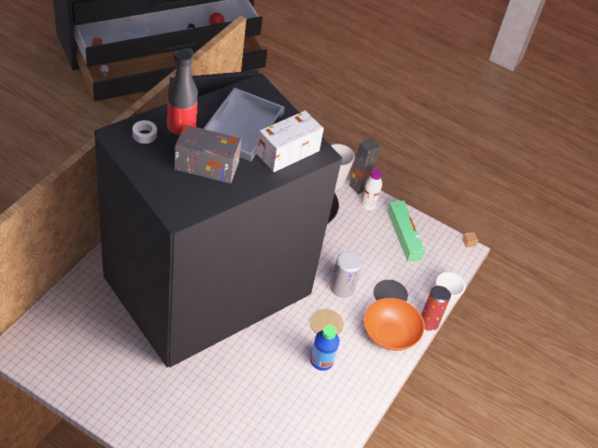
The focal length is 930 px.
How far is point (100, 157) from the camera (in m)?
2.005
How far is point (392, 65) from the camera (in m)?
4.082
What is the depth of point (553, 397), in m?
3.067
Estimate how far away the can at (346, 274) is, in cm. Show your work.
True size ≈ 6.4 cm
Opposite edges: (333, 271), (358, 277)
Size in the image = √((358 - 333)² + (277 - 271)²) = 26 px
Distance from the camera = focal length · true size / size in the image = 930 · 6.4 / 26 = 228.9 cm
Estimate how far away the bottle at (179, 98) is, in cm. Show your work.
True size ≈ 5.7 cm
Opposite edges: (168, 98), (196, 98)
Size in the image = 196 - 168 = 28 px
Distance from the camera = focal length · true size / size in the image = 930 · 5.7 / 28 = 189.3 cm
